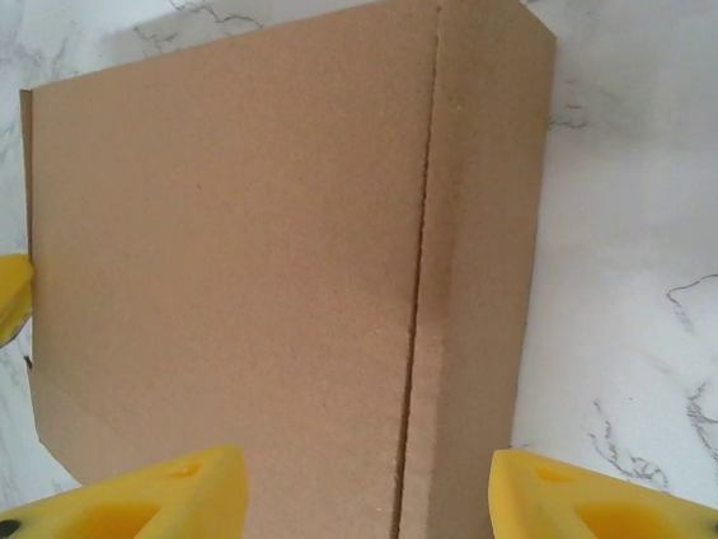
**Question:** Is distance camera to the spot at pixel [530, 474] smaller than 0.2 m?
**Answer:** Yes.

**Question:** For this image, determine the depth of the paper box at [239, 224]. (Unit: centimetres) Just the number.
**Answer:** 15.5

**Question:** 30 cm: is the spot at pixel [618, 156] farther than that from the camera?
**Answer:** No.

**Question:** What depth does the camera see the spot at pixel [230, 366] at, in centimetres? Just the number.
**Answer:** 16.4

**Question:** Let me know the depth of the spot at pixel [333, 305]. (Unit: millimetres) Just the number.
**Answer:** 131

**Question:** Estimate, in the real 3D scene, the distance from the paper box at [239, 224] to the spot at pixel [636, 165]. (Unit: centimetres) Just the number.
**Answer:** 11.3

